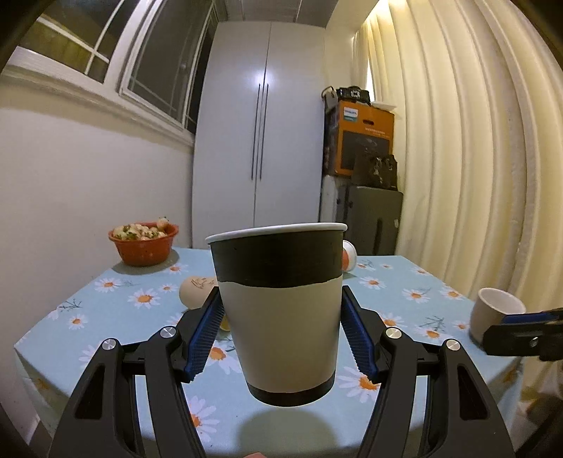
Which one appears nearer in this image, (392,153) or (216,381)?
(216,381)

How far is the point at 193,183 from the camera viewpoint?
1579mm

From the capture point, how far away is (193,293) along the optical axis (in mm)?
269

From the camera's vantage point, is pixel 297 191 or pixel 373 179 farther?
pixel 297 191

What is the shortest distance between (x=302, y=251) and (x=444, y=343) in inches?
2.85

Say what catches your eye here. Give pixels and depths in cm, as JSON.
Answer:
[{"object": "black-and-white paper cup", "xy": [279, 310], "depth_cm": 8.3}]

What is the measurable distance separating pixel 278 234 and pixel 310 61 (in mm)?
1988

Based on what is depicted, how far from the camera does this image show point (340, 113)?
1268 mm

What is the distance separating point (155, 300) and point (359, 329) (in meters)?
0.34

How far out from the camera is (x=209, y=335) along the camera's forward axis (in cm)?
8.8

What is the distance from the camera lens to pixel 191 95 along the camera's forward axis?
1336 millimetres

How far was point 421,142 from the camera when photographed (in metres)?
1.01

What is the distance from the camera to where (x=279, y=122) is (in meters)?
1.52

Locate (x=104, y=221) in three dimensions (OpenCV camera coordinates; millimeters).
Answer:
(-683, -56, 627)

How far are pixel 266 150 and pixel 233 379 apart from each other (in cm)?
159.7

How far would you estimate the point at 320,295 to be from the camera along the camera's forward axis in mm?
87

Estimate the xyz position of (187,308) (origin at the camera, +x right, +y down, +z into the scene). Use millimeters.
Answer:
(-147, 112, 303)

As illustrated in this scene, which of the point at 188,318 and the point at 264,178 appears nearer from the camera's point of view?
the point at 188,318
